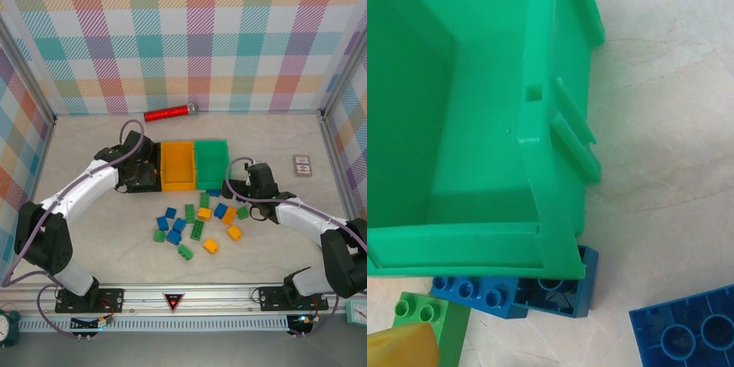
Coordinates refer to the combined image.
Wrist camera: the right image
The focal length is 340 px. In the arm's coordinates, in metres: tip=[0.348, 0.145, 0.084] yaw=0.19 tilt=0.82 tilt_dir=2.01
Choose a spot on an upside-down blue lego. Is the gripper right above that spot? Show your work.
Upside-down blue lego: at (719, 332)
Going straight down, the gripper lands at: (638, 335)
Error right in the image ≈ 0.032 m
Error up in the image ≈ 0.001 m
Image right, in the arm's axes = (cos(yaw), sin(yaw)) = (cos(0.19), sin(0.19)) = (0.982, 0.189)
Image up, in the arm's axes = (-sin(yaw), cos(yaw)) = (-0.189, 0.982)
Move = error right · image right + error up · image up = 0.032 · (0.982, 0.189) + 0.001 · (-0.189, 0.982) = (0.031, 0.007) m
Goal = tip + move = (0.348, 0.145) + (0.031, 0.007) = (0.379, 0.152) m
Length of the move = √(0.031² + 0.007²) = 0.032 m
Lined up (within 0.02 m)? 0.032 ≥ 0.02, so no
